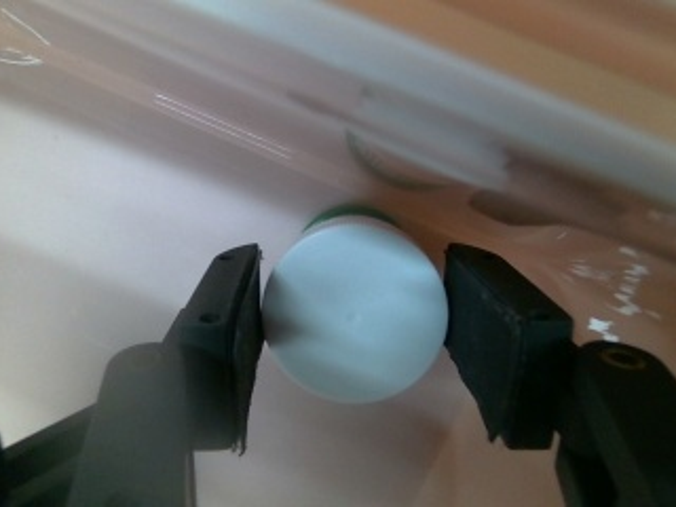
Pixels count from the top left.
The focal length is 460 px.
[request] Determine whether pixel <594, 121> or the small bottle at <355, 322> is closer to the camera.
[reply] Going with the small bottle at <355, 322>.
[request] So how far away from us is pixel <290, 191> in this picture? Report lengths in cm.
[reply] Estimated at 15.1 cm.
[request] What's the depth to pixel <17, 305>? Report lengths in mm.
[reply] The camera is 158 mm from pixel <17, 305>.
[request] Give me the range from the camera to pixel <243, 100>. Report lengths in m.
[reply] Roughly 0.144 m from the viewpoint.
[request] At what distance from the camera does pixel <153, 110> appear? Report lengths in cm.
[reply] It's 14.8 cm away.
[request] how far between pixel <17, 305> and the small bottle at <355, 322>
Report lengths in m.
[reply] Around 0.138 m, point to point.
